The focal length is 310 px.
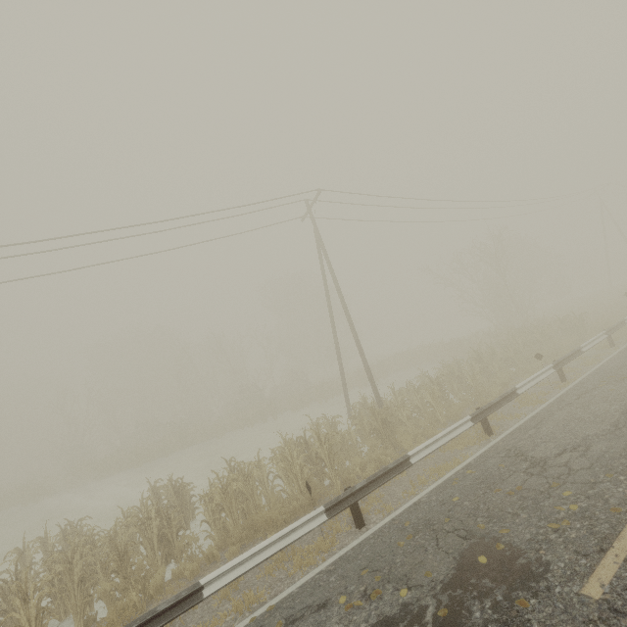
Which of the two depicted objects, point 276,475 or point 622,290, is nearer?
point 276,475

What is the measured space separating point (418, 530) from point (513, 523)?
1622mm

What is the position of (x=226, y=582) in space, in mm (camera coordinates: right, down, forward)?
(-1502, 4658, 5430)

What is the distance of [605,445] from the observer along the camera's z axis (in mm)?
6461

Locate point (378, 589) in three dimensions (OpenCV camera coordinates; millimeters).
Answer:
(990, 4192, 4766)

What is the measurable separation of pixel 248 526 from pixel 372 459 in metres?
4.09

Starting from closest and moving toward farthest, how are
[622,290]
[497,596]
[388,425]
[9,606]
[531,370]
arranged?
[497,596] < [9,606] < [388,425] < [531,370] < [622,290]

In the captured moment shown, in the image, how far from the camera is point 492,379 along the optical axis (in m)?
14.6

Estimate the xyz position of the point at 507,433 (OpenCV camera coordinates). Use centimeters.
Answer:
(546, 337, 880)

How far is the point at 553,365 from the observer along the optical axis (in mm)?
11320

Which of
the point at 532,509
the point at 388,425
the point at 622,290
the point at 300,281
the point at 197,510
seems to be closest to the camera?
the point at 532,509

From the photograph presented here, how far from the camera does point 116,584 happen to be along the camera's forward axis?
23.5ft

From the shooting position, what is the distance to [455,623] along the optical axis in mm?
3828

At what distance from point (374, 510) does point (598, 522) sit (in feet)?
14.0

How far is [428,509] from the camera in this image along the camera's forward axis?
253 inches

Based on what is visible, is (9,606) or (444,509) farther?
(9,606)

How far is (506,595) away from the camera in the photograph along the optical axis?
3967 mm

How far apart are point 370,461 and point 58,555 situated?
27.7 feet

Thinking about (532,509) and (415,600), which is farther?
(532,509)

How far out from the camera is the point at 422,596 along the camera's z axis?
4.38m

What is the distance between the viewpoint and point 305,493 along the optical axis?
893 cm

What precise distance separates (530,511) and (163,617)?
6255 mm
